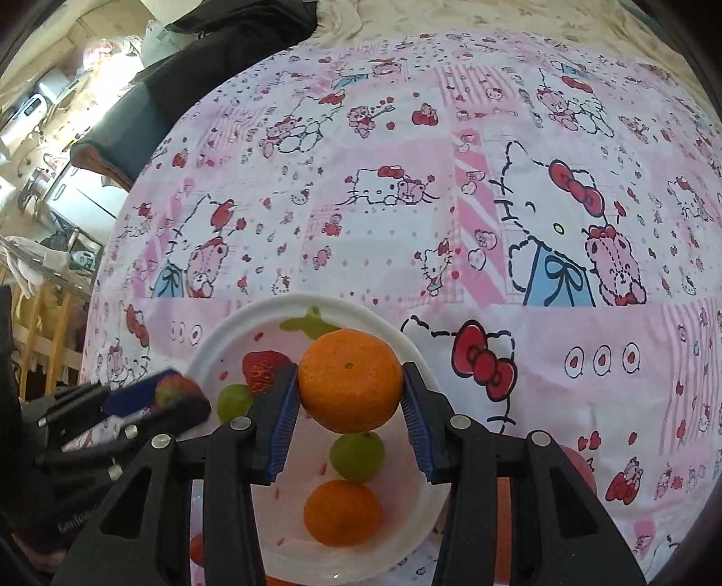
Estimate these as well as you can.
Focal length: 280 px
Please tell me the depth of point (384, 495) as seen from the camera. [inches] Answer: roughly 5.2 in
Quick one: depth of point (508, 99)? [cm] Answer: roughly 20.7 cm
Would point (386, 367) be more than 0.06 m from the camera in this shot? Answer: yes
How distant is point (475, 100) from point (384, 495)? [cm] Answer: roughly 34.7 cm
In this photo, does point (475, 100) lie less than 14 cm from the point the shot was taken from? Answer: no
